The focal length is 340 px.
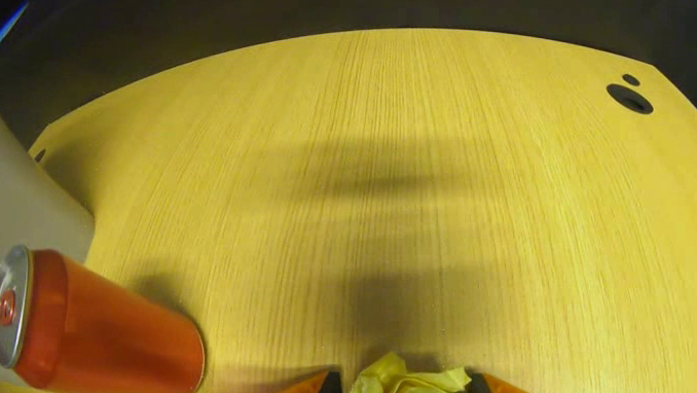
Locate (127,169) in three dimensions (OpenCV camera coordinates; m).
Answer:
(-0.203, -0.040, 0.251)

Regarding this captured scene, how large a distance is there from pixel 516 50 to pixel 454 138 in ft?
0.66

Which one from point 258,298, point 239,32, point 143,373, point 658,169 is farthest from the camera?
point 239,32

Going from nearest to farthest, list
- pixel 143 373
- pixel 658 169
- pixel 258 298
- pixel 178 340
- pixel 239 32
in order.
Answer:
pixel 143 373
pixel 178 340
pixel 258 298
pixel 658 169
pixel 239 32

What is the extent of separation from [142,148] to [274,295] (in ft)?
0.74

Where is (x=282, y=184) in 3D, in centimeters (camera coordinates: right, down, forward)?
(-4.1, -0.9, 20.1)

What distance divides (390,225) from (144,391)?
15.7 centimetres

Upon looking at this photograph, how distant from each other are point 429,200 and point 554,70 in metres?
0.24

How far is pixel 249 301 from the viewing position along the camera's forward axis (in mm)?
157

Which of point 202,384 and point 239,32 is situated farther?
point 239,32

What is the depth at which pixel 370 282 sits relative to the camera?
0.15m

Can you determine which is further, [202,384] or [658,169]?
[658,169]

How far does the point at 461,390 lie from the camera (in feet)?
0.34

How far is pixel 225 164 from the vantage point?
22.2cm

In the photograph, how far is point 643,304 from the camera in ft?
0.39

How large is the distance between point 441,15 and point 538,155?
0.26 meters

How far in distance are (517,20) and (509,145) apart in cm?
26.5

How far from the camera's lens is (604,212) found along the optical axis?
16.1 cm

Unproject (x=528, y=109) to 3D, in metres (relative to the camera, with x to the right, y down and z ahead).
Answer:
(0.137, -0.085, 0.224)

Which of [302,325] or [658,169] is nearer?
[302,325]

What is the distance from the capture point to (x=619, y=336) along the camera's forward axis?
11.2 centimetres

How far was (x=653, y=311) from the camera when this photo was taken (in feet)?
0.38

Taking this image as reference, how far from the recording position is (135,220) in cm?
20.7
